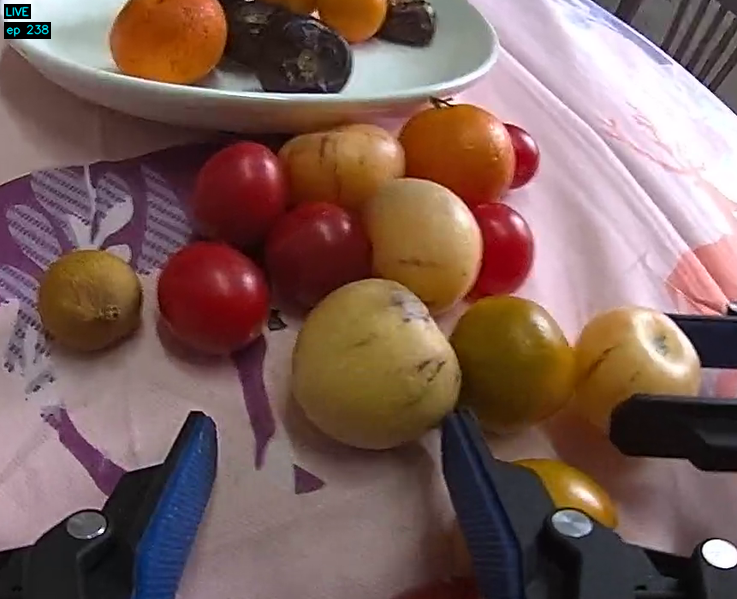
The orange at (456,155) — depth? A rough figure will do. 7 in
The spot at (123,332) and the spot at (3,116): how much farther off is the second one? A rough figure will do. 2 in
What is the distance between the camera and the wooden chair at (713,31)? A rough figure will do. 28 in
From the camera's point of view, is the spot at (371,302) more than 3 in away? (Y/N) Y
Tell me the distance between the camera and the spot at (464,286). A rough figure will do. 6 in
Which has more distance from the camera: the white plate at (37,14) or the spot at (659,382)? The white plate at (37,14)
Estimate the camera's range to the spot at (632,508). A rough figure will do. 5 in
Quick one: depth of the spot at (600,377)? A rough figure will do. 5 in
